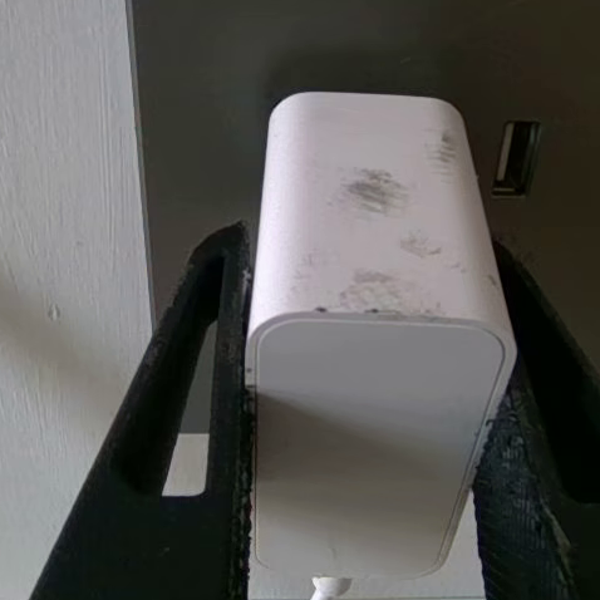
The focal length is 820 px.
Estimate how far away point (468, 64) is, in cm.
12.2
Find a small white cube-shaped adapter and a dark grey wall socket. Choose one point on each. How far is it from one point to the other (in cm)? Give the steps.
Small white cube-shaped adapter: pixel (377, 329), depth ~ 9.1 cm
Dark grey wall socket: pixel (561, 55), depth ~ 12.2 cm
Difference across the image ~ 5.0 cm
Depth difference = 12.2 - 9.1 = 3.1 cm
Total distance = sqrt(difference across the image**2 + depth difference**2) = sqrt(5.0**2 + 3.1**2) = 5.9 cm
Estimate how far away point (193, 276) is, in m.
0.11
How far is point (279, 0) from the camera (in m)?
0.12
